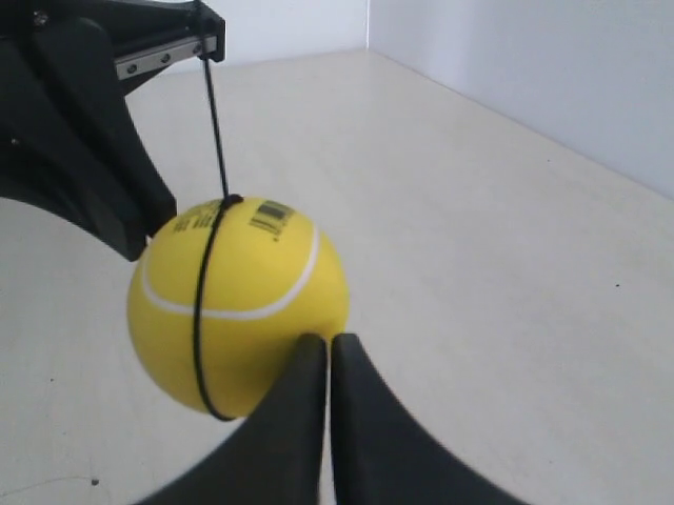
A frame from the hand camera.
spatial distance the ball located at 237,304 to the spot at pixel 559,211	40.5 cm
the ball located at 237,304/the spot at pixel 32,337 farther from lens	the spot at pixel 32,337
the spot at pixel 271,448 observed depth	7.1 cm
closer one (the spot at pixel 517,308, the spot at pixel 559,211)	the spot at pixel 517,308
deeper object, the spot at pixel 531,323 vs the spot at pixel 628,479	the spot at pixel 531,323
